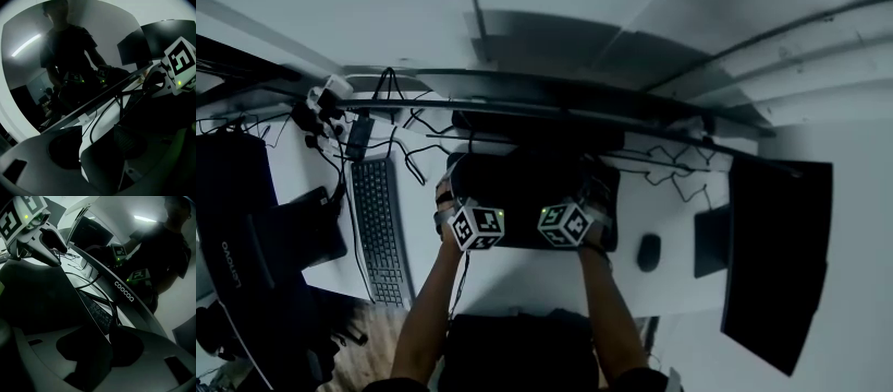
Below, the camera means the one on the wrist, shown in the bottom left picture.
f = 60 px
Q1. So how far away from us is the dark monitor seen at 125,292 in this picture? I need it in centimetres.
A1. 9.0 cm from the camera.

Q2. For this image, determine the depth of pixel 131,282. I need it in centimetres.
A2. I'd say 8.3 cm.

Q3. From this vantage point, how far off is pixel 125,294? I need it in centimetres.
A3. It's roughly 9.1 cm from the lens.

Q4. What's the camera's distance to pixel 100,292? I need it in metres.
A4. That's 0.240 m.

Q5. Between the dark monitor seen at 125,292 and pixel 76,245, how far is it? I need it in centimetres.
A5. About 21.8 cm, straight-line.

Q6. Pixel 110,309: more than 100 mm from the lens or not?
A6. yes

